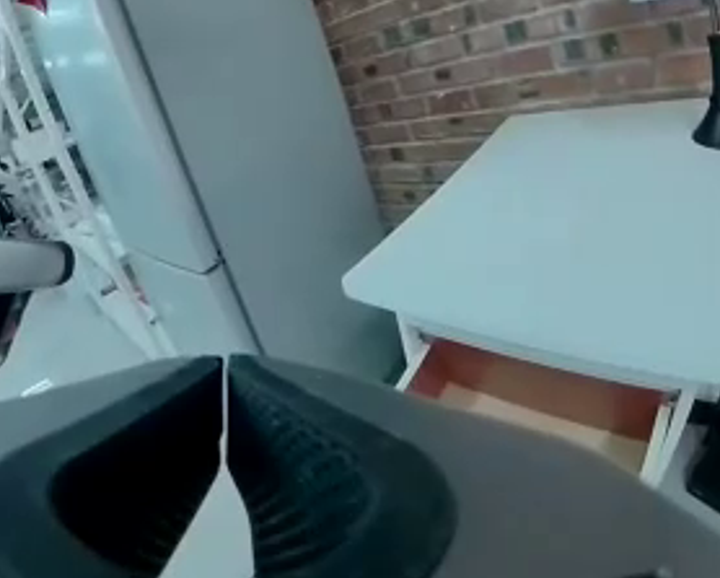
**Question:** Camera-to-spot at pixel x=120, y=231 range? Round it.
**Answer:** The spot at pixel x=120, y=231 sits about 37 in away.

**Question:** Guess how far the spot at pixel x=586, y=177 is from the lens. Round it.
**Answer:** About 20 in.

**Question:** At what distance from the camera does the spot at pixel x=213, y=143 appear? Round it.
**Answer:** It's about 26 in away.

**Question:** How much depth separates the spot at pixel x=470, y=296 from the spot at pixel x=317, y=133? Round it.
**Answer:** 19 in more distance.

**Question:** Is the spot at pixel x=125, y=216 farther from the camera than the spot at pixel x=369, y=351, or is it the other way around?
**Answer:** Looks like the spot at pixel x=369, y=351.

**Question:** How long would a straight line from the spot at pixel x=470, y=296 to the spot at pixel x=120, y=231 be? Round it.
**Answer:** It comes to 37 in.

